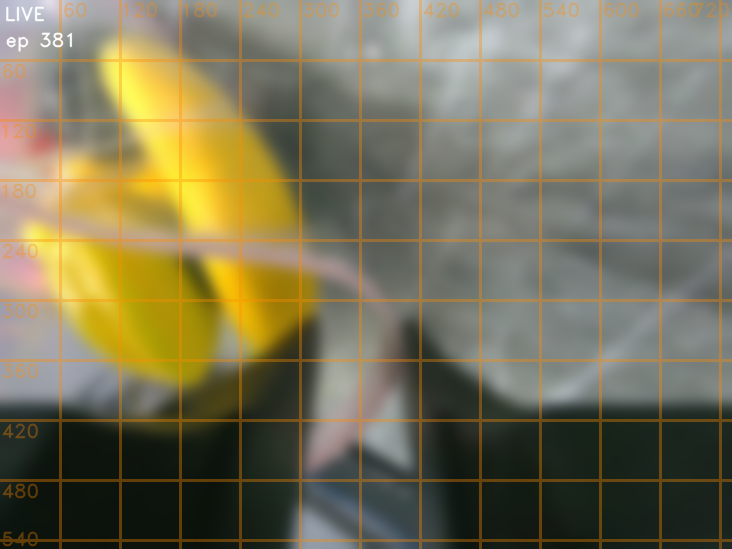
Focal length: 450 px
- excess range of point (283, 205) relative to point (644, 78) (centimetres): 3.8
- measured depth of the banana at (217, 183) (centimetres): 15.3
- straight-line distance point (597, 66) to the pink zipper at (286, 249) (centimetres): 11.4
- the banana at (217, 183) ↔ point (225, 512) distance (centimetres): 11.6
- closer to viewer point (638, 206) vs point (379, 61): point (638, 206)
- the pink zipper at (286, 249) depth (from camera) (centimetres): 15.8
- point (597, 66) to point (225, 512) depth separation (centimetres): 7.2
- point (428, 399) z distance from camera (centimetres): 8.3
